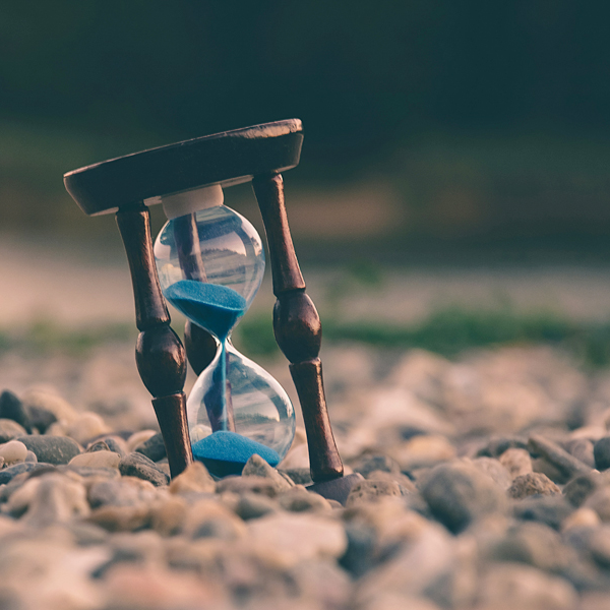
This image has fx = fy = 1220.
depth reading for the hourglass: 43.5 cm
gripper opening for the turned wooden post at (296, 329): 1.5 cm
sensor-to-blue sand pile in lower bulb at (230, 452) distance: 44.5 cm
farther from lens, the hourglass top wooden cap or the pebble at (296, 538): The hourglass top wooden cap
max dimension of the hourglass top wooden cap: 8.4 cm
